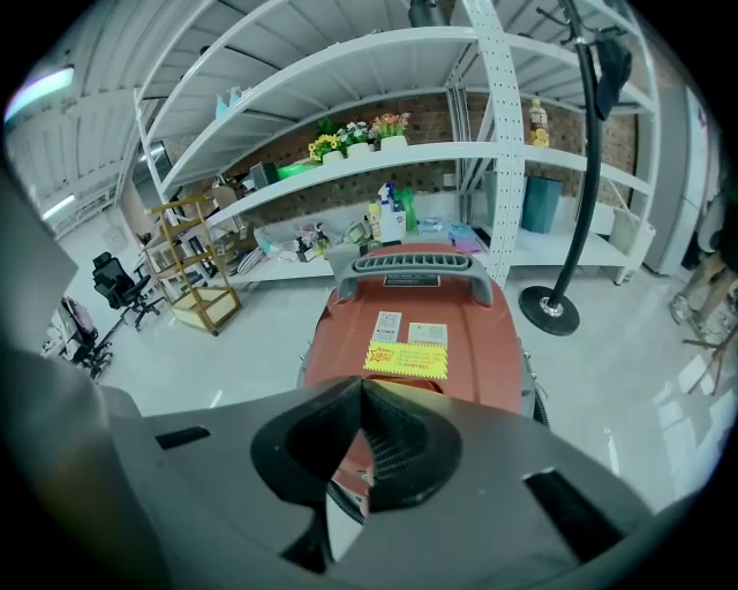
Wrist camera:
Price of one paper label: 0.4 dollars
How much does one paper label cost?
0.4 dollars
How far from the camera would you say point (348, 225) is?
In this image, the depth of point (348, 225) is roughly 1.293m.
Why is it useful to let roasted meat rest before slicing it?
Resting helps the meat keep more of its juices when it is cut.
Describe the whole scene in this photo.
A wide fisheye view shows a bright indoor room with a shiny pale floor and tall white metal shelves against a brick-patterned wall. A red machine with a grey handle sits in front of the shelves, which hold potted flowers, bottles and other items. A black stand is on the right, and office chairs and a gold-coloured cart are on the left.
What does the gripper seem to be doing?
Possibly approaching the red machine
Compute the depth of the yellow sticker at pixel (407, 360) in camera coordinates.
From the lens, the yellow sticker at pixel (407, 360) is about 0.133m away.
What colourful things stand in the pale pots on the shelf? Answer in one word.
Flowers
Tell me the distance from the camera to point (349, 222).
Point (349, 222) lies at roughly 1.282m from the camera.
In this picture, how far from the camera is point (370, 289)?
From the look of it, point (370, 289) is 0.188m from the camera.
